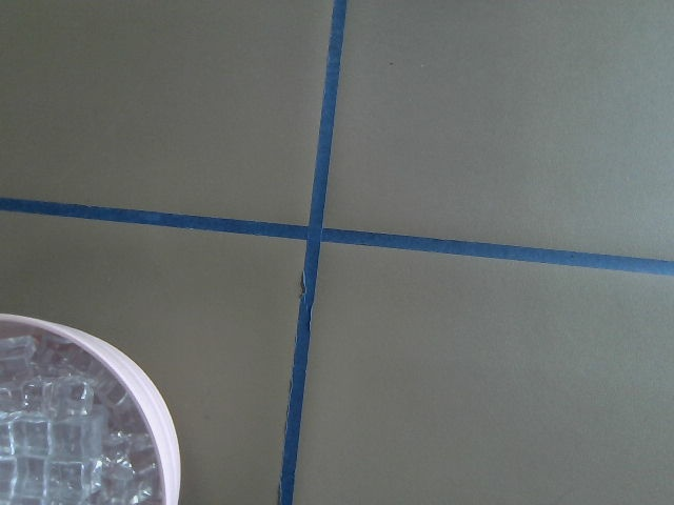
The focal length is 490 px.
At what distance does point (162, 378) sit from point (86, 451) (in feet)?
0.233

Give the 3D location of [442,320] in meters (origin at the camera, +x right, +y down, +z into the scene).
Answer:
(0.075, 0.050, 0.352)

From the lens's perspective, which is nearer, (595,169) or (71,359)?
(71,359)

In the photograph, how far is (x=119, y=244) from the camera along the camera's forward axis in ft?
1.200

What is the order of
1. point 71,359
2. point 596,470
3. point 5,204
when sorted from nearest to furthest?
point 71,359 < point 596,470 < point 5,204

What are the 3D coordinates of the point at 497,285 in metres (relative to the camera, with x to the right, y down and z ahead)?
(0.115, 0.025, 0.352)

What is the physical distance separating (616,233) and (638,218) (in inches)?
0.76

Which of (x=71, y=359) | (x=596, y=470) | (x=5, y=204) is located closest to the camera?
(x=71, y=359)

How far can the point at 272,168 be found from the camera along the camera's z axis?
36.5cm

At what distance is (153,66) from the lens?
0.374 metres

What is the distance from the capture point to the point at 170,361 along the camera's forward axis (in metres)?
0.357

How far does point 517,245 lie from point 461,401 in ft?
0.390

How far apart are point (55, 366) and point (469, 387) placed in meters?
0.277

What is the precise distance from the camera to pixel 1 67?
0.380 m

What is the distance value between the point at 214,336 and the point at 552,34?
13.22 inches

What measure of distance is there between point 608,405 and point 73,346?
0.364 m

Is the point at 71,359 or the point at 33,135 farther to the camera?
the point at 33,135

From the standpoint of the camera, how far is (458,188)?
357 mm

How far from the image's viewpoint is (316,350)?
354 millimetres

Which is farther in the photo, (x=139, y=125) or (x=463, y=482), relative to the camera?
(x=139, y=125)

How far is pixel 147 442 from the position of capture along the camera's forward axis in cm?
29.8

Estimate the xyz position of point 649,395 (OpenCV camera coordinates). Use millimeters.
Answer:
(219, 102, 342)

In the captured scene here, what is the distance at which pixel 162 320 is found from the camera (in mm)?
360
